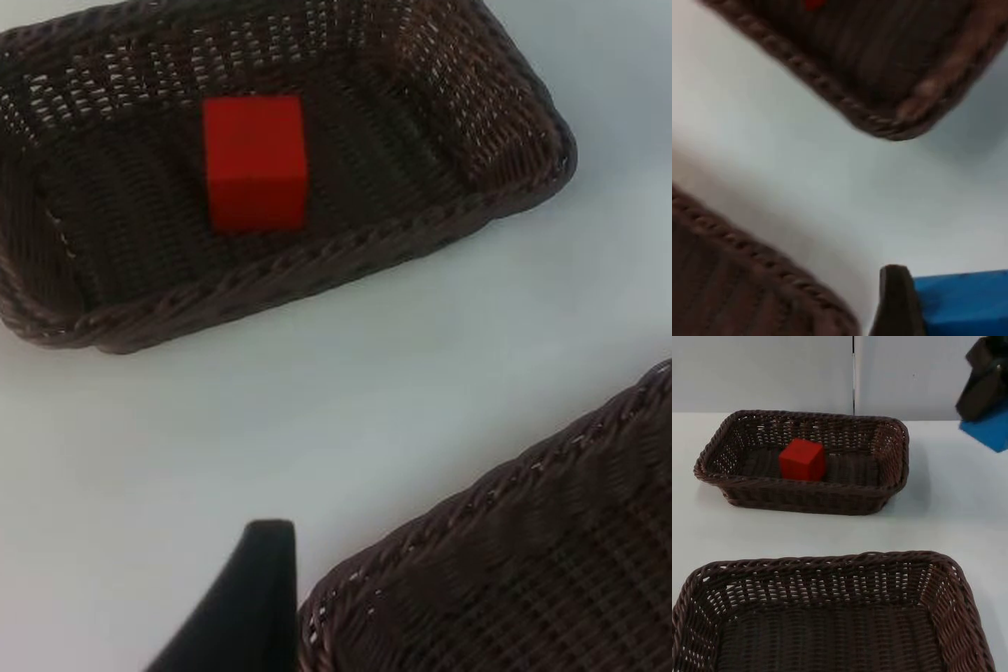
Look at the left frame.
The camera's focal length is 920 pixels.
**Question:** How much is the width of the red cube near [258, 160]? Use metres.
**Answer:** roughly 0.050 m

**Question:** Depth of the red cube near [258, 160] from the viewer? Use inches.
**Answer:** It's about 17.6 in away.

